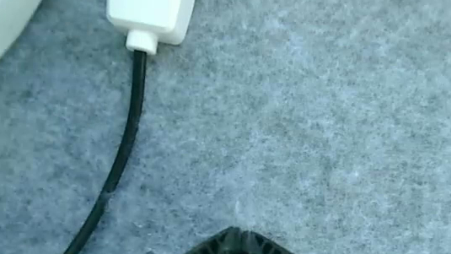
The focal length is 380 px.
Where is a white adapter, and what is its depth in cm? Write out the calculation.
Location: (150, 1)
Opposite edges: (107, 11), (191, 11)
Span in pixels = 191 - 107 = 84 px
True span: about 3.2 cm
Distance from the camera = focal length * true span / span in pixels = 380 * 3.2 / 84 = 14.5 cm
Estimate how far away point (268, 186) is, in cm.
15.2
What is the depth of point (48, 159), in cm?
15.3
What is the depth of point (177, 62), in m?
0.16
